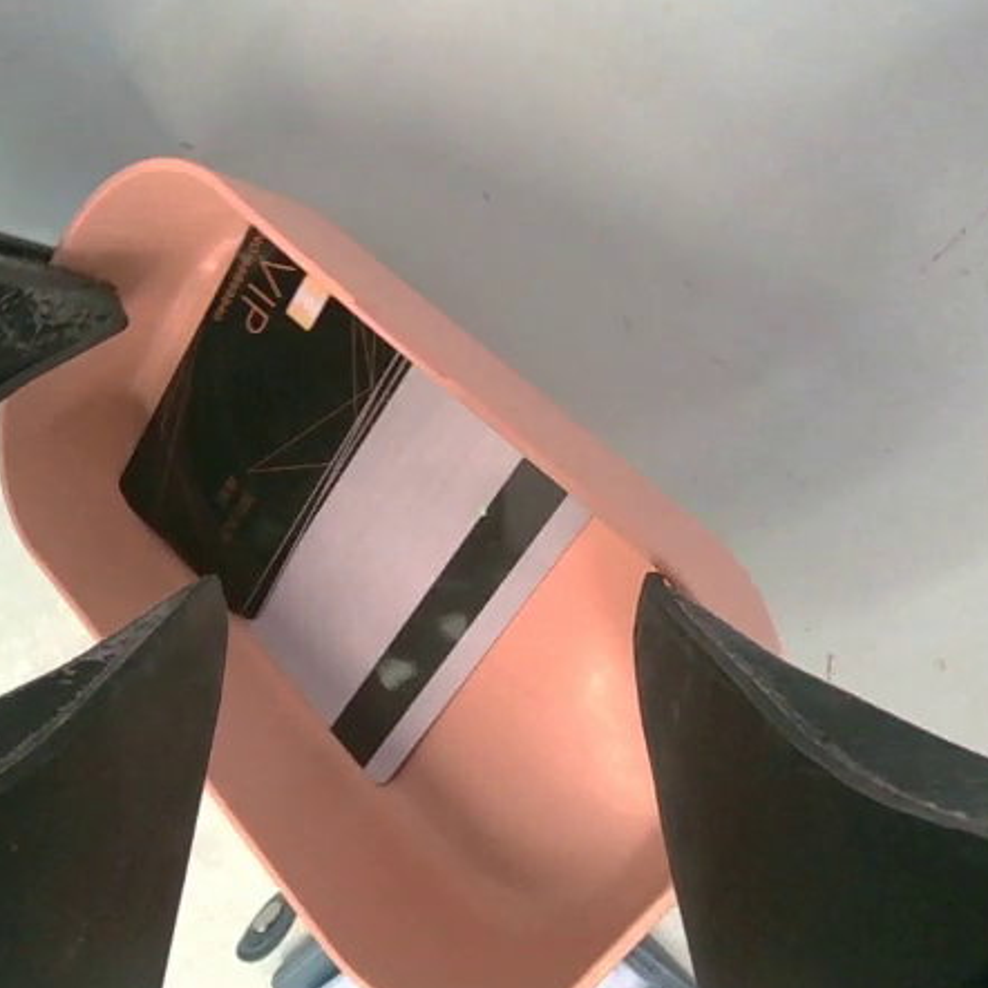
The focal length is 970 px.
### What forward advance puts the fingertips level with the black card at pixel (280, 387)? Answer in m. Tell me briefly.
Around 0.085 metres to go.

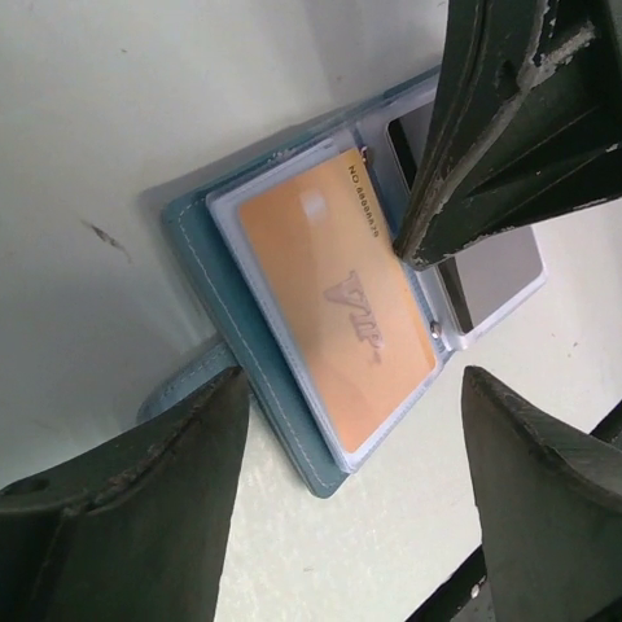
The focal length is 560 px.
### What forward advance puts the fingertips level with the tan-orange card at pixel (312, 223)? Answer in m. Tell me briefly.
Around 0.047 metres to go.

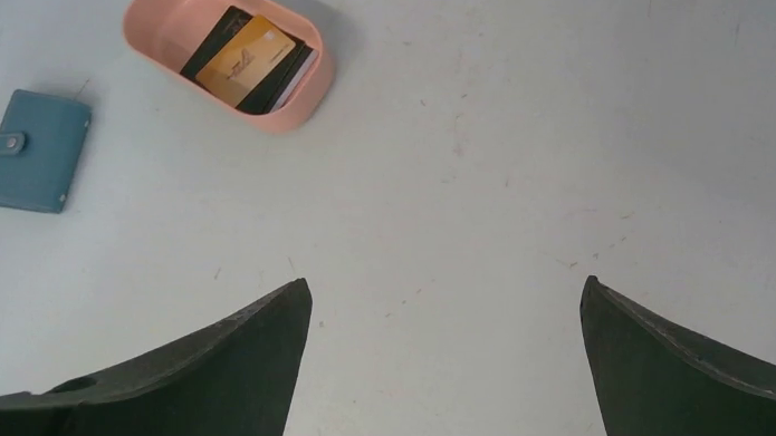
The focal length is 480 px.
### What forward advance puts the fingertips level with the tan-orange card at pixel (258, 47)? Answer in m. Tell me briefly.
Around 0.338 metres to go.

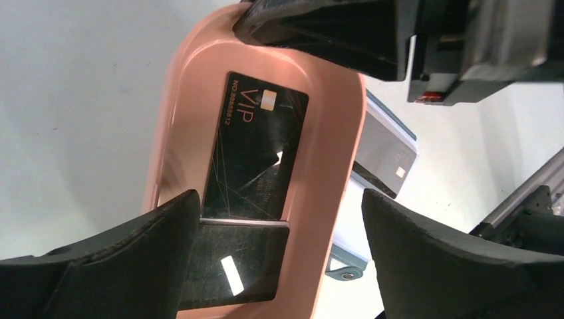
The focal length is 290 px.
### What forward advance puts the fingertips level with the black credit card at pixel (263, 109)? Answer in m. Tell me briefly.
Around 0.045 metres to go.

